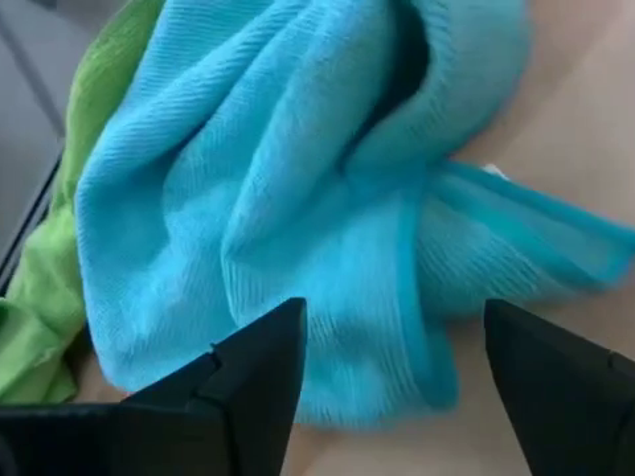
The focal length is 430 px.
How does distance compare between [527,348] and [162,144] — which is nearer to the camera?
[527,348]

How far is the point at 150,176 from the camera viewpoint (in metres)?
0.167

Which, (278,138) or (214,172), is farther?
(214,172)

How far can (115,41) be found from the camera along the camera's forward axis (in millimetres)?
188

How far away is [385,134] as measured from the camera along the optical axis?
125mm

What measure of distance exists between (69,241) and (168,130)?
9.0cm

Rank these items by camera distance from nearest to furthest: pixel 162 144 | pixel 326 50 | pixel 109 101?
pixel 326 50 < pixel 162 144 < pixel 109 101

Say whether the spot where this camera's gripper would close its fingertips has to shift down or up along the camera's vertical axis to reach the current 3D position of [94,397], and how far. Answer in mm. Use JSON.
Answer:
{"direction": "down", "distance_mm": 67}

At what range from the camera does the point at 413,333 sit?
0.358 ft

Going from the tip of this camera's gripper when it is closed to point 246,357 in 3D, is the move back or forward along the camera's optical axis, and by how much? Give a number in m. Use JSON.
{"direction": "back", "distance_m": 0.034}

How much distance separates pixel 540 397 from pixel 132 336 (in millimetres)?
139

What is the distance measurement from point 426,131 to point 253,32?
0.064 metres

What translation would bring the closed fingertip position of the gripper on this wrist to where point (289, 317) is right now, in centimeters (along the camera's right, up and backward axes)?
(-2.6, 0.3, 1.4)

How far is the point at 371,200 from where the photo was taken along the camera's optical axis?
0.133 m

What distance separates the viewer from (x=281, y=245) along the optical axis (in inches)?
5.43

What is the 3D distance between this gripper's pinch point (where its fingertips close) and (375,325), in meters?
0.009

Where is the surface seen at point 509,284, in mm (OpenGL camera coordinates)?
(53, -13, -113)

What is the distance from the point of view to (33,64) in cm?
132.2

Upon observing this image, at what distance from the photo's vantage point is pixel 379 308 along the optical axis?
114 mm

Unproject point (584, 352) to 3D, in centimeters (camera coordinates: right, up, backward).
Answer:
(4.6, -2.0, -7.0)

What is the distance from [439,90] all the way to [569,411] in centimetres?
8.5

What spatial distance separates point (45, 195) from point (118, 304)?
15.1cm

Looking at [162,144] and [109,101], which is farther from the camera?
[109,101]

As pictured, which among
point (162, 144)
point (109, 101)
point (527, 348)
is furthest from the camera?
point (109, 101)

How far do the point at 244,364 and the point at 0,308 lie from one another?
0.207 meters

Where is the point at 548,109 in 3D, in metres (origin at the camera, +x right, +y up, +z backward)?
(0.073, 0.041, -0.129)

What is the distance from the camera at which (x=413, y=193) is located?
12.8 centimetres
